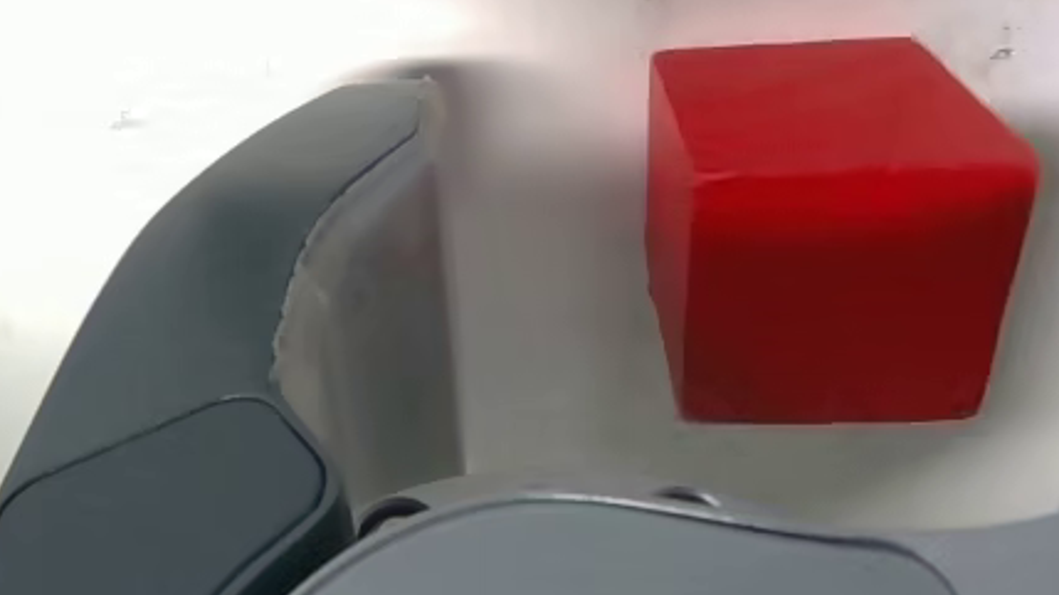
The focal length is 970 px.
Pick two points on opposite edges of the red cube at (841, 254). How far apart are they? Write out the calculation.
Real size ≈ 5.4 cm
Edge pixels: (841, 43), (841, 420)
Apparent size = 420 − 43 = 377 px
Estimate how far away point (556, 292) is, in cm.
17.1
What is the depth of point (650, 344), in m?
0.175
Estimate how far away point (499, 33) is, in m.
0.148
